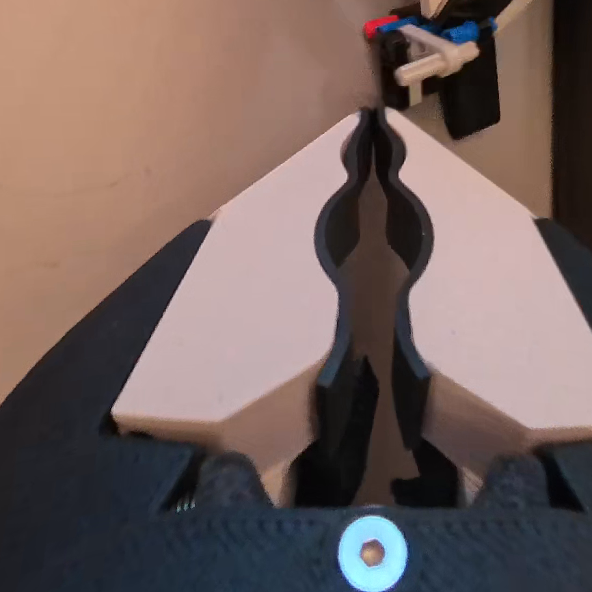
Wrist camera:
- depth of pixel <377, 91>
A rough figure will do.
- 15 centimetres
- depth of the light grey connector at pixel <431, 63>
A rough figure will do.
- 12 centimetres
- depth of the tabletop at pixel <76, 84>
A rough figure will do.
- 12 centimetres
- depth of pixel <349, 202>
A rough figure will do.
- 10 centimetres
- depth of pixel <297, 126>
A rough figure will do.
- 14 centimetres
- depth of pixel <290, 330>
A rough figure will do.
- 8 centimetres
